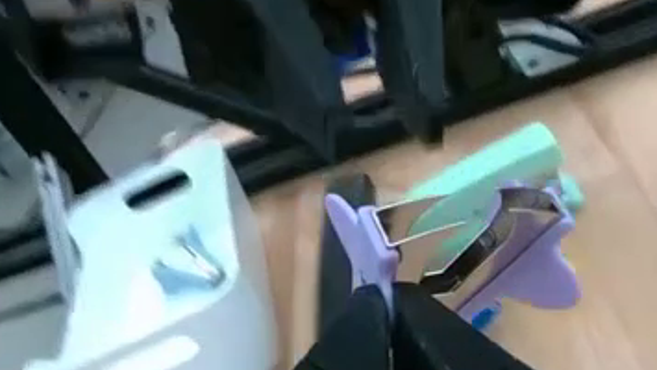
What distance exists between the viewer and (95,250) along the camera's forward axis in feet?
1.518

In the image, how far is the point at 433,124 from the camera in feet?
0.418

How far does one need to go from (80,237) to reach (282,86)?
37.3 centimetres

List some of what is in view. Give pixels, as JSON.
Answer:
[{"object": "remover", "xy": [358, 230]}]

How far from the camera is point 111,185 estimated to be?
0.486 m

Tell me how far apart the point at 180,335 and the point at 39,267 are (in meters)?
0.338

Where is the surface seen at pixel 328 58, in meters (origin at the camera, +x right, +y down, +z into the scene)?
(0.000, -0.028, 0.132)

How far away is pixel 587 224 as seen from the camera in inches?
14.45

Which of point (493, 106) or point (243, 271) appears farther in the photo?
point (493, 106)

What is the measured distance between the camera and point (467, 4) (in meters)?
0.182

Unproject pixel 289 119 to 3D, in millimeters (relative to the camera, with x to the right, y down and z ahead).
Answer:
(-10, -16, 148)

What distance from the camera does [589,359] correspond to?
29.8cm

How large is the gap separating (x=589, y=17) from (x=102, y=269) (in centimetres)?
45.3

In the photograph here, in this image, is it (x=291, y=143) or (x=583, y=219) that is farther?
(x=291, y=143)

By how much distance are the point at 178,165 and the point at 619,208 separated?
1.057ft

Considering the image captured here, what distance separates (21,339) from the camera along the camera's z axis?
2.060m

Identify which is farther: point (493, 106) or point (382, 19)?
point (493, 106)

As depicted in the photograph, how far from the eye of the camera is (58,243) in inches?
19.33
